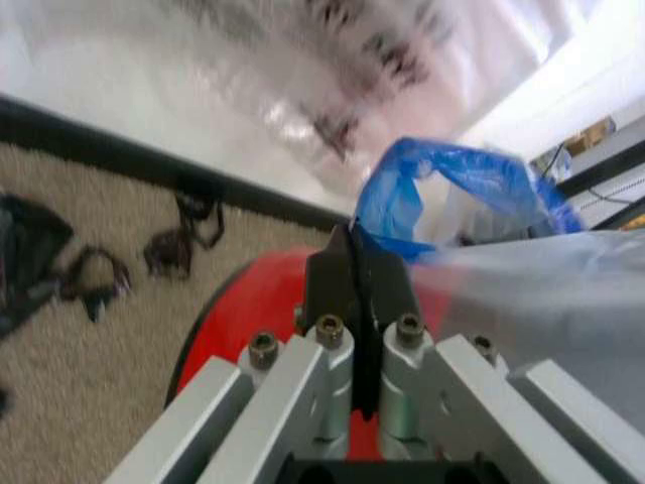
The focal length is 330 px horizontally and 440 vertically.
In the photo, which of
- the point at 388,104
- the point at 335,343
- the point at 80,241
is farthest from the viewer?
the point at 80,241

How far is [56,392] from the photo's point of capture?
304mm

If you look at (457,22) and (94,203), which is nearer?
(457,22)

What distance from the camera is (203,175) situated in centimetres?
42.5

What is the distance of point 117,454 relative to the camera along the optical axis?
325 millimetres

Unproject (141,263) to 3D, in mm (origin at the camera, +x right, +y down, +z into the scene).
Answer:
(-212, 16, 385)

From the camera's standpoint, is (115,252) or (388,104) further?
(115,252)

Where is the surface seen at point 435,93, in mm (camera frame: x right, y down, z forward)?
(97, -96, 274)

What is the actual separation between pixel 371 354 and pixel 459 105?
23.7cm

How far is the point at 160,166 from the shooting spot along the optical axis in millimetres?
395

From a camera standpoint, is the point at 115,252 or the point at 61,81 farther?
the point at 115,252

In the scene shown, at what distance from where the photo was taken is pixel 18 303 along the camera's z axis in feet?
0.990

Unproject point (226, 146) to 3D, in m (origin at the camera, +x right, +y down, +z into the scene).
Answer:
(-0.113, -0.088, 0.390)

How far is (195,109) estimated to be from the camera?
1.103 ft

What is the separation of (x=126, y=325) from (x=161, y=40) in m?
0.232

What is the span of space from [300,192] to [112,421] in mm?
318

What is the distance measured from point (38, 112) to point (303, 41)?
10.39 inches

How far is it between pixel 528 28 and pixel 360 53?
0.396 ft

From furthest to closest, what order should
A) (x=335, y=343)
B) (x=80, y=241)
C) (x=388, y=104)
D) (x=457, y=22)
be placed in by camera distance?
(x=80, y=241)
(x=388, y=104)
(x=457, y=22)
(x=335, y=343)

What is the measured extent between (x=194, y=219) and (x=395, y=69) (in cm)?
30.4

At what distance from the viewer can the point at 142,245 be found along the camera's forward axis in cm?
39.1

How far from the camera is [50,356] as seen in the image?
1.012 ft

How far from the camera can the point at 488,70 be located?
25.6 cm
